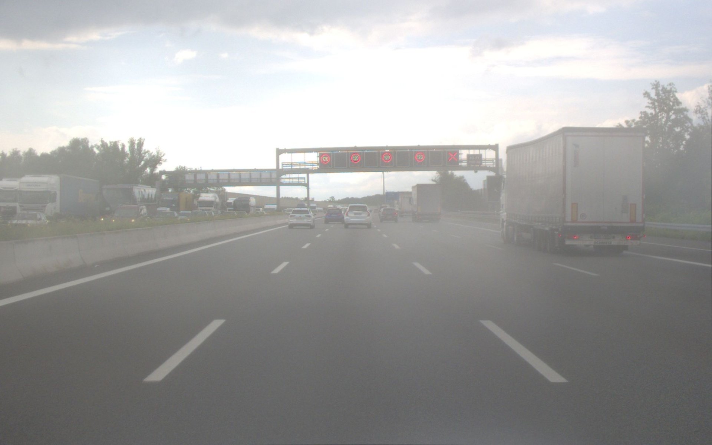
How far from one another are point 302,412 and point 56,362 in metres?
4.05

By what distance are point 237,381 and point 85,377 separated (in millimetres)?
1355

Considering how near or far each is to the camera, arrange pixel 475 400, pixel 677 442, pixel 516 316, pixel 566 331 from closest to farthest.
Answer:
pixel 677 442 < pixel 475 400 < pixel 566 331 < pixel 516 316

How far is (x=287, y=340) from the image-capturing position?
14559mm

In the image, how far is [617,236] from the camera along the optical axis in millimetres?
38194

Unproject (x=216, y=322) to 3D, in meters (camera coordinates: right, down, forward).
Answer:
(-1.82, 1.38, 16.84)

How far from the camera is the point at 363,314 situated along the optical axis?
59.8 ft

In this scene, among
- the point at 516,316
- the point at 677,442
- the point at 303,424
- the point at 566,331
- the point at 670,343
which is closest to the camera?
the point at 677,442

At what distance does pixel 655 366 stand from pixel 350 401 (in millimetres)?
3739

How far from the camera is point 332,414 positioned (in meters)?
9.39

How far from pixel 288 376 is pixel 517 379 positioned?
207 centimetres

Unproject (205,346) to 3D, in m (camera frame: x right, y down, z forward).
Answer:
(-1.63, 1.41, 13.99)

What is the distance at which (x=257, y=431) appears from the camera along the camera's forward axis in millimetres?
8770

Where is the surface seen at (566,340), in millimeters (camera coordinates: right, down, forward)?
(2457, 1406, 14641)

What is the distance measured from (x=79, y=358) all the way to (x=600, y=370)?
5.14 metres

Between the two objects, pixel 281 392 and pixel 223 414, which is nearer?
pixel 223 414

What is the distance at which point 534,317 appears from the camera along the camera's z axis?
704 inches

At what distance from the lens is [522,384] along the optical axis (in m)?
11.1

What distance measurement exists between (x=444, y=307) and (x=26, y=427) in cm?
1131

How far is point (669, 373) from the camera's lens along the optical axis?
11.8 metres

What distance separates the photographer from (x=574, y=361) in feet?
42.0

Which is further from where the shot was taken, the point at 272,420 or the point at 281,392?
the point at 281,392

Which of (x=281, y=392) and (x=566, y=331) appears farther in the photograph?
(x=566, y=331)
